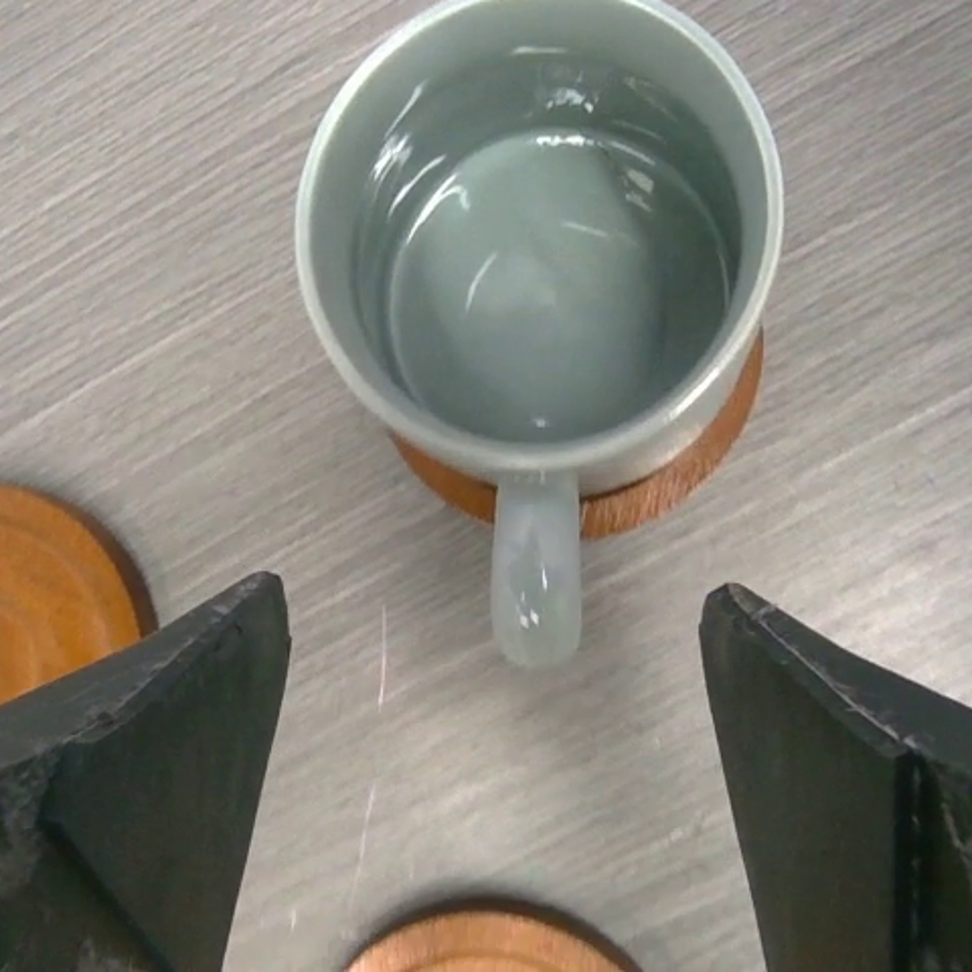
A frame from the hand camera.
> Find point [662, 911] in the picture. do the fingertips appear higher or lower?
Higher.
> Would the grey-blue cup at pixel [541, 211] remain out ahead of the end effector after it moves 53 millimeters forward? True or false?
True.
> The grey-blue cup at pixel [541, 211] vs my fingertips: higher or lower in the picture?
Higher.
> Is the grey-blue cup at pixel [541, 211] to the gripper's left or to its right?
Right.
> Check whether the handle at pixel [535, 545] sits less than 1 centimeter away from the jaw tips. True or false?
False.
